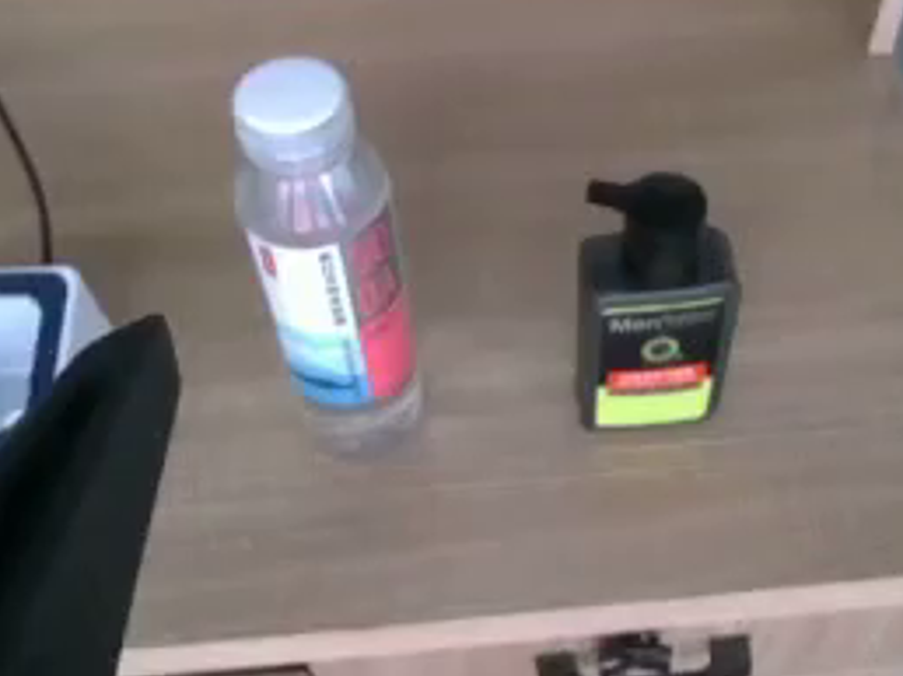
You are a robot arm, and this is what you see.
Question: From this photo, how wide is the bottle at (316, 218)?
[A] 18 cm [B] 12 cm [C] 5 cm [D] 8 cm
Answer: C

